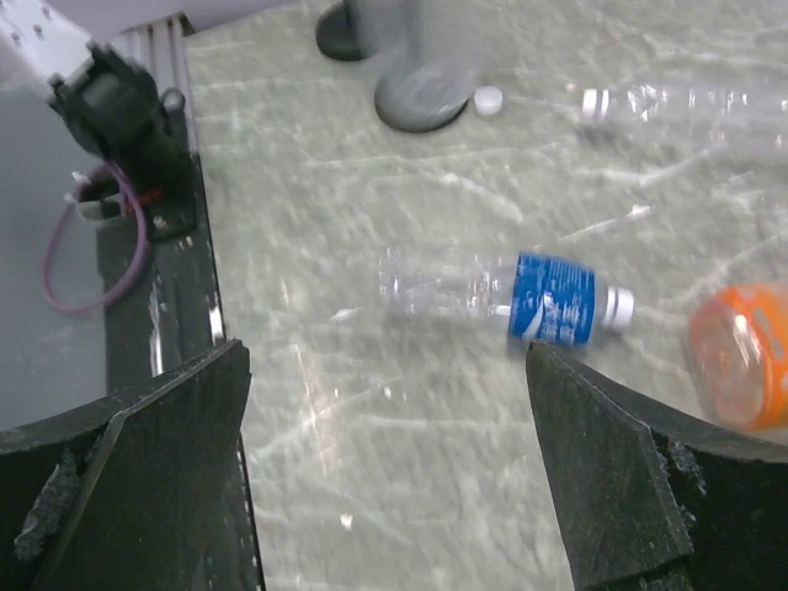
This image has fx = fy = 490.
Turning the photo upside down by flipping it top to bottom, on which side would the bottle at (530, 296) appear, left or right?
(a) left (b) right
b

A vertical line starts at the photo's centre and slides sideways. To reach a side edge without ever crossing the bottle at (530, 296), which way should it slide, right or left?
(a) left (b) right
a

